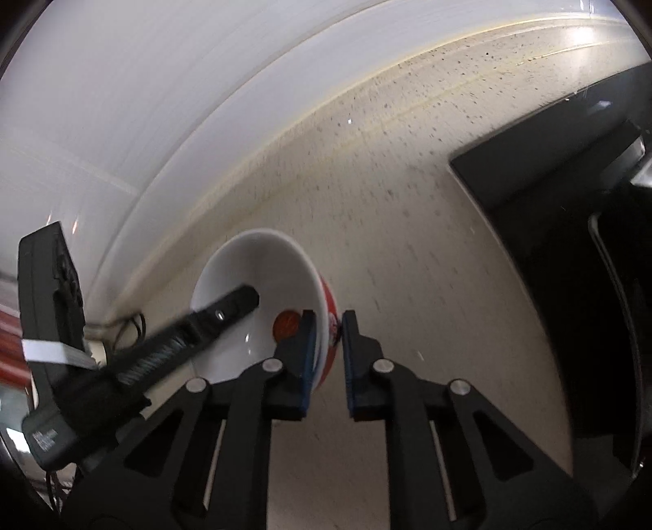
Estimate the camera's range to the surface at (292, 351). -> 9.1 centimetres
What distance is the surface at (410, 325) from the camera at? -> 15.4 centimetres
For this image, determine the depth of the surface at (459, 349). -> 13.4 centimetres
So how far away from us is the surface at (316, 422) in this picture? -> 16.3 centimetres
Distance of the surface at (270, 319) from the lens? -> 15.7 centimetres
depth check: the surface at (478, 291) vs the surface at (269, 148), which is farther -> the surface at (269, 148)
